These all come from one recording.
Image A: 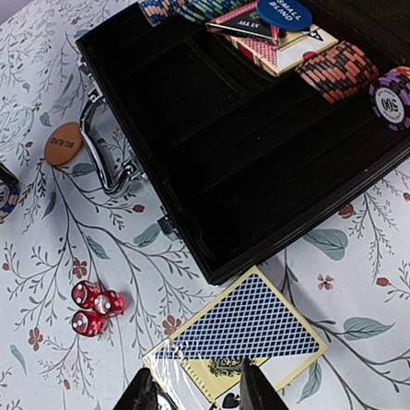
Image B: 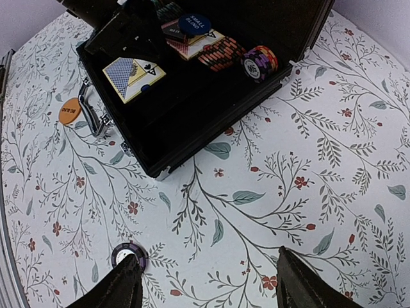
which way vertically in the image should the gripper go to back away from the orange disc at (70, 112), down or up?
Down
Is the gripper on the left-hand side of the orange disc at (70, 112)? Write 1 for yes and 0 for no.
0
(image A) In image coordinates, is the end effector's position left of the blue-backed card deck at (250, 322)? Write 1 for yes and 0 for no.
1
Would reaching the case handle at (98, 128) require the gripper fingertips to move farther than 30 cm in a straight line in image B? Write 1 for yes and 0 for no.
0
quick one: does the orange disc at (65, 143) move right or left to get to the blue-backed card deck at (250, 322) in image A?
Right
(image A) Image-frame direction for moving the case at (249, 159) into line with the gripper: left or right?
Left
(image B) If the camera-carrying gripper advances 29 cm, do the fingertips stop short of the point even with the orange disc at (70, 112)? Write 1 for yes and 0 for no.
0
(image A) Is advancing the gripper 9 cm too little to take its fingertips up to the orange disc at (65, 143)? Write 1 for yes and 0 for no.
1
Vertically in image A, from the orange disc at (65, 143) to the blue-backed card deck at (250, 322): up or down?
Down
